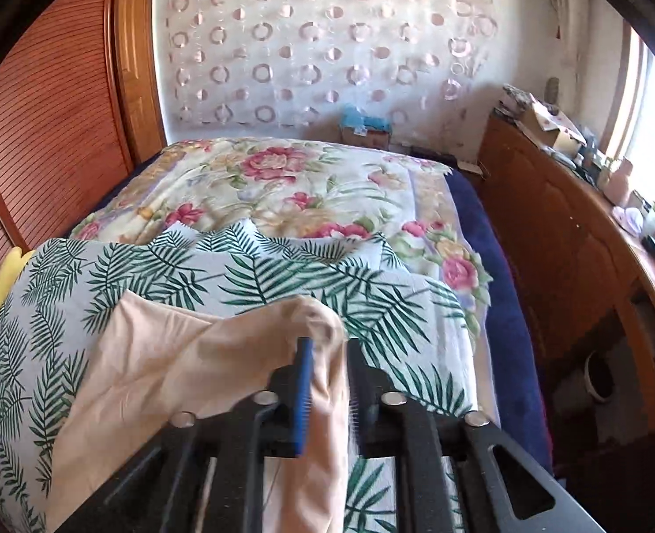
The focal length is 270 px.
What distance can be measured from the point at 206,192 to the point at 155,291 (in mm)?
697

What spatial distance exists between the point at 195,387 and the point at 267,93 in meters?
1.879

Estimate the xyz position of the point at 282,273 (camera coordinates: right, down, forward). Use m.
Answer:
(-0.044, 0.007, 0.264)

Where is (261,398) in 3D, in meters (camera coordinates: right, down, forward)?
(-0.020, 0.040, 0.075)

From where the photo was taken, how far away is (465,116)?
58.01 inches

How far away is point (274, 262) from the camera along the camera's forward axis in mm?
275

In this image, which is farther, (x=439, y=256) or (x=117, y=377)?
(x=439, y=256)

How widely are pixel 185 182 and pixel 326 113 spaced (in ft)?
3.754

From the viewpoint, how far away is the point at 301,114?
1639 millimetres

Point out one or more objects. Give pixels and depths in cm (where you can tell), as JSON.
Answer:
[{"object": "floral quilt", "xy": [264, 175], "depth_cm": 94.2}, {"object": "garment", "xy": [154, 364], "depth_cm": 18.1}, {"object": "cluttered wooden cabinet", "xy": [573, 241]}]

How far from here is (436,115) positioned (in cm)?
150.7

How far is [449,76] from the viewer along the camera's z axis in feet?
4.244

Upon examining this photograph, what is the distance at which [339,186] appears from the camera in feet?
2.964

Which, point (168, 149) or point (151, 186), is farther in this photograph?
point (168, 149)

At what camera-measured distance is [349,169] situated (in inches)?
39.39

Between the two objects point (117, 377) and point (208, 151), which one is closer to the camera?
point (117, 377)

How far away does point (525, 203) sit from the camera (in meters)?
1.142

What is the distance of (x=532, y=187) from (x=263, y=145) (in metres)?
1.342
